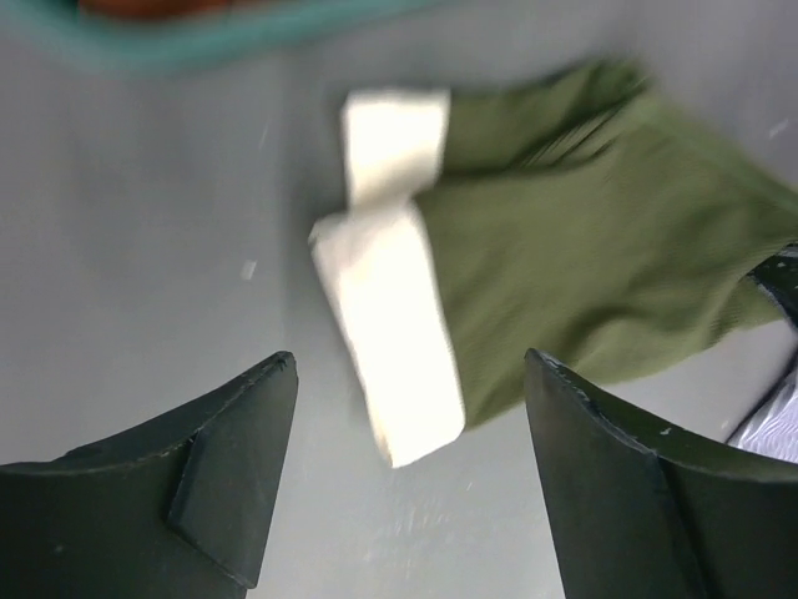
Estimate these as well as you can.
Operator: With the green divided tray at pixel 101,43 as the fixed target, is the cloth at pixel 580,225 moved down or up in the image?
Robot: Up
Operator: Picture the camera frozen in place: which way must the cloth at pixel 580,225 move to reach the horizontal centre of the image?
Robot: Left
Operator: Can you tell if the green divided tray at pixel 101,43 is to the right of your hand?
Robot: No
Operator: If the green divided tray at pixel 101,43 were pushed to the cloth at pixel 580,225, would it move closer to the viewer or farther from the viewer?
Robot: Farther
